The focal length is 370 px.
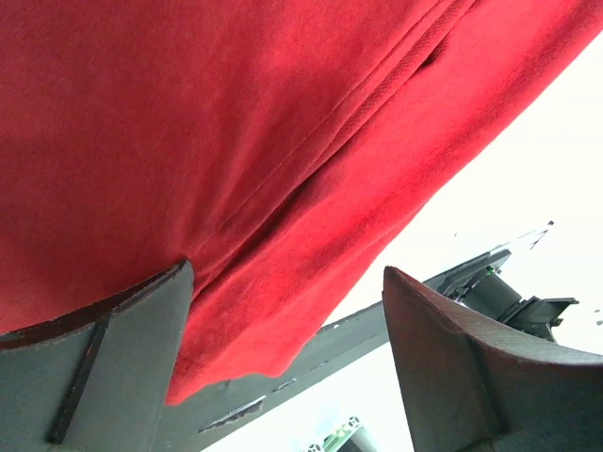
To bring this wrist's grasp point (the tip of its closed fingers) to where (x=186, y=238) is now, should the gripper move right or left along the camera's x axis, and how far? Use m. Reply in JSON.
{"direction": "left", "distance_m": 0.037}

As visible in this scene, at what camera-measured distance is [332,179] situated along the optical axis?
165 mm

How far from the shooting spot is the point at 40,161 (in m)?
0.098

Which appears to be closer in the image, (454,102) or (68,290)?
(68,290)

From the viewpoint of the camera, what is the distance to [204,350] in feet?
0.617

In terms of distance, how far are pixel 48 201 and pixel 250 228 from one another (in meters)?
0.069

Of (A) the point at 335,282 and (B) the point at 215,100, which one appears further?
(A) the point at 335,282

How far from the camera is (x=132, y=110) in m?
0.103

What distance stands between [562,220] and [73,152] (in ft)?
2.630

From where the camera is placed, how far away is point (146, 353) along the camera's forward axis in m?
0.107

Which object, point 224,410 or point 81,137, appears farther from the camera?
point 224,410

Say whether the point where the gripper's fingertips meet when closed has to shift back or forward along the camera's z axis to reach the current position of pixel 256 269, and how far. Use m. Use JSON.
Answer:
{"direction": "forward", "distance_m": 0.025}

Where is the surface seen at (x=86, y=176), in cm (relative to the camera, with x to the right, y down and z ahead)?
(-6.3, -1.5, 10.8)

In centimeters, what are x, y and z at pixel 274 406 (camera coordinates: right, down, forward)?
(-2.5, 17.5, 36.1)

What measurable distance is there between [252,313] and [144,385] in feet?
0.284

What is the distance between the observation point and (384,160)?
0.591 ft

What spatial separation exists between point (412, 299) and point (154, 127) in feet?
0.302

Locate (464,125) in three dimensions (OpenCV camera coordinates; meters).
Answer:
(0.089, -0.055, 0.198)

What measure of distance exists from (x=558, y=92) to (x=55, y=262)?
0.335 metres

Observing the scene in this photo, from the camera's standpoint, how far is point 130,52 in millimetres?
93

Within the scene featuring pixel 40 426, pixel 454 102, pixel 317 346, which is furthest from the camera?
pixel 317 346

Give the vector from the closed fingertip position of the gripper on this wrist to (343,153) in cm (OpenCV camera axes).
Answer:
(2.5, -5.1, 1.2)

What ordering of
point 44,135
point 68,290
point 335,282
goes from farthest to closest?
point 335,282, point 68,290, point 44,135

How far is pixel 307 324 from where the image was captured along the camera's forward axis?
23.6 centimetres

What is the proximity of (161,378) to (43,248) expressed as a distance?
0.055 metres

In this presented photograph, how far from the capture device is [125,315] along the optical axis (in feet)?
0.309

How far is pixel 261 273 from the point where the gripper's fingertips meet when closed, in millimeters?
33
